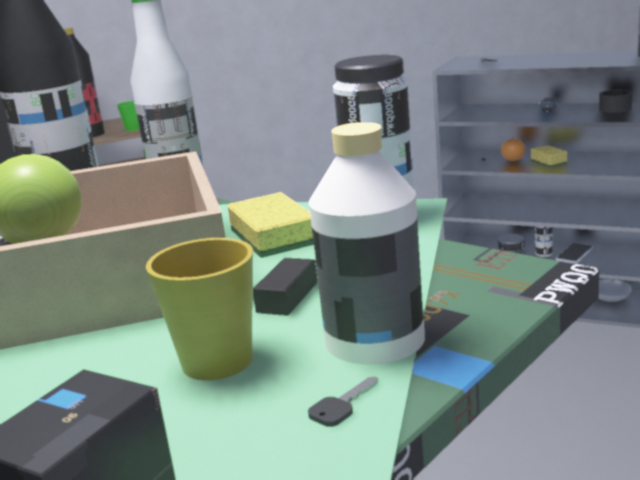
| farther from viewpoint the sponge seen at 271,224 vs the surface at 283,2 | The surface at 283,2. |
| the block seen at 285,286 observed depth | 580 mm. |
| measured depth of the bottle seen at 161,88 | 801 mm. |
